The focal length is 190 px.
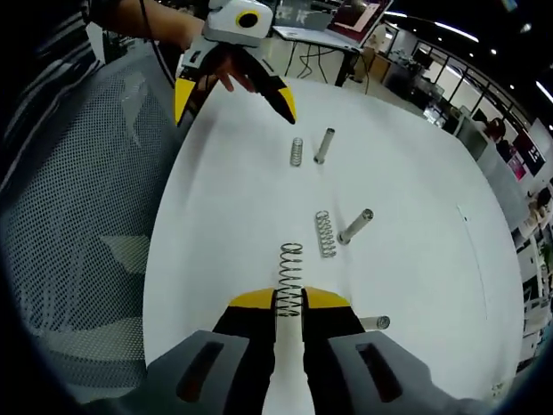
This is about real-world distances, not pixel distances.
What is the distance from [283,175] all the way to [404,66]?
17.172 ft

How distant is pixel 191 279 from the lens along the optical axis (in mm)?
160

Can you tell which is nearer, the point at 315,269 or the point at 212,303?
the point at 212,303

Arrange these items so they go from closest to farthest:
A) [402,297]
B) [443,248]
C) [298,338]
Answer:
[298,338]
[402,297]
[443,248]

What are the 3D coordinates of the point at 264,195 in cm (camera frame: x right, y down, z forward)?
(-1.4, -1.4, 22.5)

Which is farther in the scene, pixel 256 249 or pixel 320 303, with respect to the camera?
pixel 256 249

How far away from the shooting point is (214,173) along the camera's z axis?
0.767 feet

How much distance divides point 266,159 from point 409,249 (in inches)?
9.41

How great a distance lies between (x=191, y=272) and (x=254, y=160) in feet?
0.55

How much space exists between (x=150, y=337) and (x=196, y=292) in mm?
74

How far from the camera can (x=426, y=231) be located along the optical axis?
232mm

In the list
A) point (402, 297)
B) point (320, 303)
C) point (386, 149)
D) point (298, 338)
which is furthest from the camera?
point (386, 149)

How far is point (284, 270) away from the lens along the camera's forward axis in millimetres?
174

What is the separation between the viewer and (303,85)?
451mm

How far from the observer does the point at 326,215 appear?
0.727ft

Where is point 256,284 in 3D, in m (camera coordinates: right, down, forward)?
(-0.019, 0.073, 0.168)

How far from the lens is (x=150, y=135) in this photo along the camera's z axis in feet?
0.69

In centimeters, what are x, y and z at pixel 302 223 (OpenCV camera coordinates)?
(2.9, 1.9, 21.1)

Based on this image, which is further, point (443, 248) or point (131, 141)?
point (443, 248)

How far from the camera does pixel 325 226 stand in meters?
0.21

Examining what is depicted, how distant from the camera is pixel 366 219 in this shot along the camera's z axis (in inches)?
6.34

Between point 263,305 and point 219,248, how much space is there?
0.362 feet

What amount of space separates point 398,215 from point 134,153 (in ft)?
1.25
